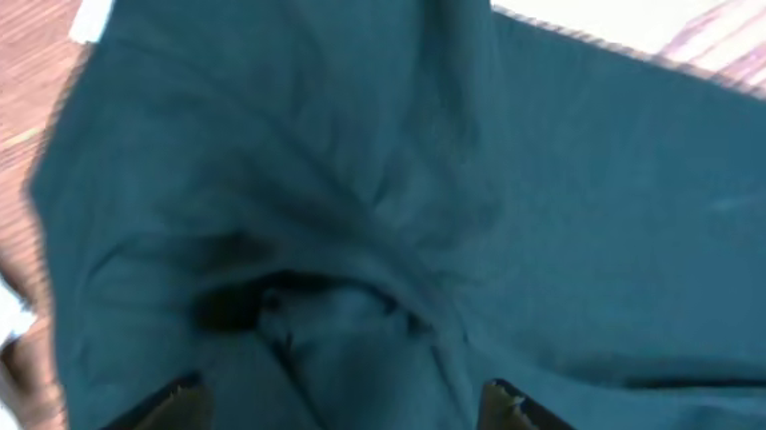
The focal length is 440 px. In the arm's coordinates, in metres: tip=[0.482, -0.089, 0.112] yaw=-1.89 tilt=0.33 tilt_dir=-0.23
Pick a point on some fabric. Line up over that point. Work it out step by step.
Fabric: pixel (390, 200)
Where the gripper would land: (351, 280)
Gap right in the picture ≈ 0.018 m
Gap up in the picture ≈ 0.039 m
Picture right, in the arm's axes = (cos(yaw), sin(yaw)) = (cos(-1.89), sin(-1.89)) = (-0.314, -0.949)
Picture up, in the arm's axes = (-sin(yaw), cos(yaw)) = (0.949, -0.314)
Move = gap right × picture right + gap up × picture up = 0.018 × (-0.314, -0.949) + 0.039 × (0.949, -0.314) = (0.031, -0.029) m
Target = tip + move = (0.482, -0.089) + (0.031, -0.029) = (0.513, -0.118) m
Distance to move = √(0.031² + (-0.029)²) = 0.042 m
Lined up before the move (within 0.02 m)? 0.042 ≥ 0.02, so no
